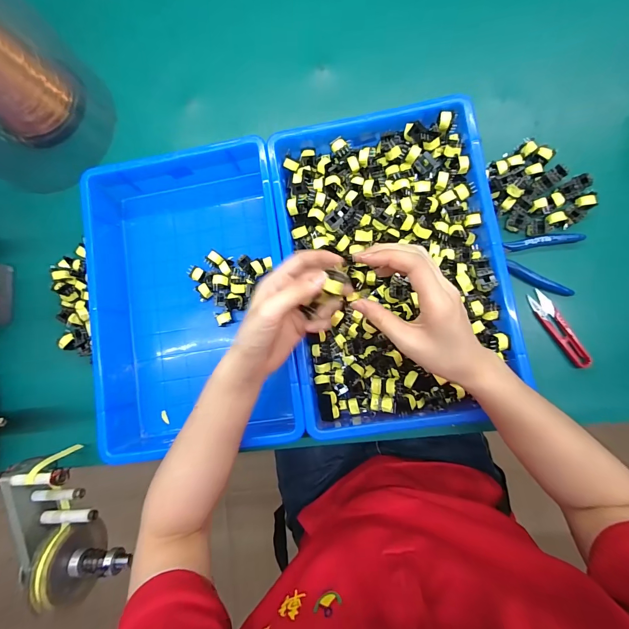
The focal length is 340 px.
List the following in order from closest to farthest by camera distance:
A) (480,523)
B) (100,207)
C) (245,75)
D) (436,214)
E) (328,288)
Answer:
(328,288) → (480,523) → (436,214) → (100,207) → (245,75)

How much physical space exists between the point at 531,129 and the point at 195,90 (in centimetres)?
47.4

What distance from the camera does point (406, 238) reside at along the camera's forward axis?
1.311ft

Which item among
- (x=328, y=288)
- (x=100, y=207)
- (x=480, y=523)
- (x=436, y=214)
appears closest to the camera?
(x=328, y=288)

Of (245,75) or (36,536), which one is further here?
(245,75)

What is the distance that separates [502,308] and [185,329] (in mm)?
394

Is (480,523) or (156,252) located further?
(156,252)

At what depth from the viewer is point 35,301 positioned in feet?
1.671

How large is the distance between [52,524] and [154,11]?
2.334ft

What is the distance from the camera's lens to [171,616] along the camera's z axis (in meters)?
0.260

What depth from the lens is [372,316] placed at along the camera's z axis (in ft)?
0.952

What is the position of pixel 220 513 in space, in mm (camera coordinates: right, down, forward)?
(-316, 670, 1137)

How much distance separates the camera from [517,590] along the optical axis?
230 mm

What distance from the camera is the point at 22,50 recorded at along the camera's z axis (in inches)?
17.22

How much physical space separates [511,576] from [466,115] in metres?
0.444

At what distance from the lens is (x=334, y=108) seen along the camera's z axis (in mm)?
515

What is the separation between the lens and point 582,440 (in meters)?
0.304

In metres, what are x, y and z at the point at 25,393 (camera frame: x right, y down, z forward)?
(-0.430, 0.118, 0.502)

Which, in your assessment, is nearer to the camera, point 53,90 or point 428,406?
point 428,406

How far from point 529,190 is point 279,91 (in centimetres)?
38.3

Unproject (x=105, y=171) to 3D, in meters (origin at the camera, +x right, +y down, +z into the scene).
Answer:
(-0.263, -0.180, 0.424)

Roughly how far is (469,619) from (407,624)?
0.041 meters

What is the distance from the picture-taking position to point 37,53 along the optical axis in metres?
0.452
